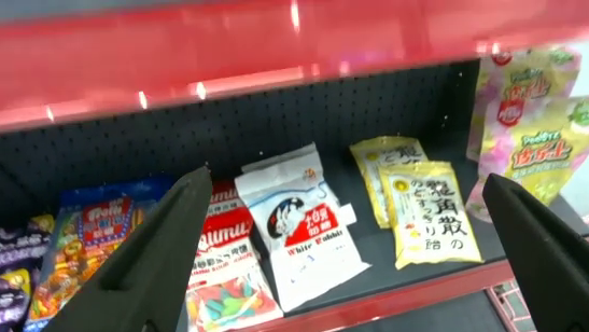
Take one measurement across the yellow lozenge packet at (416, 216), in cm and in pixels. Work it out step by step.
Actual size ~ 12.5 cm
Opposite edges: (390, 221), (464, 208)
Size in pixels = sqrt((464 - 390)**2 + (221 - 208)**2) = 75 px
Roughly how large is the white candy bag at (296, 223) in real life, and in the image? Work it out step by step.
Actual size ~ 21.3 cm
Opposite edges: (270, 166), (327, 290)
Size in pixels = sqrt((327 - 270)**2 + (290 - 166)**2) = 136 px
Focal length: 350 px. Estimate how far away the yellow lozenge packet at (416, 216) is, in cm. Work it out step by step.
Depth = focal length * actual size / size in pixels = 350 * 12.5 / 75 = 58.3 cm
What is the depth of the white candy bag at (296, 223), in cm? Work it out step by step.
Depth = focal length * actual size / size in pixels = 350 * 21.3 / 136 = 54.8 cm
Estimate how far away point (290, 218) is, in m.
0.53
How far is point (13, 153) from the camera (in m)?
0.51
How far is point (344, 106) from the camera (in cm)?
60.2
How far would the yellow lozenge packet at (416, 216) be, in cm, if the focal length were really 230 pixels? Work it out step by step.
Depth = focal length * actual size / size in pixels = 230 * 12.5 / 75 = 38.3 cm
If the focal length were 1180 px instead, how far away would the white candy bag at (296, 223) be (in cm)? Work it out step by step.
Depth = focal length * actual size / size in pixels = 1180 * 21.3 / 136 = 184.8 cm
